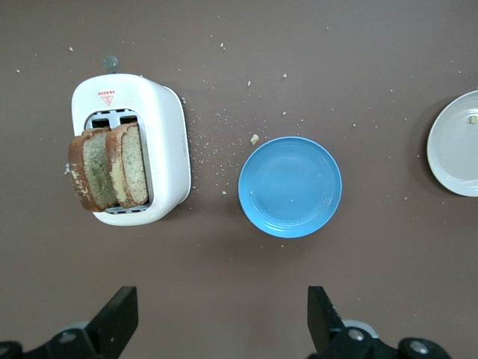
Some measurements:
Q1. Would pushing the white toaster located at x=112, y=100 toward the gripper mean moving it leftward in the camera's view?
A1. No.

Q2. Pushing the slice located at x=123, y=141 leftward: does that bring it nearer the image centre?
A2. No.

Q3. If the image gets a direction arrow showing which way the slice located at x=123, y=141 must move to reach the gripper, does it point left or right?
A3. Right.

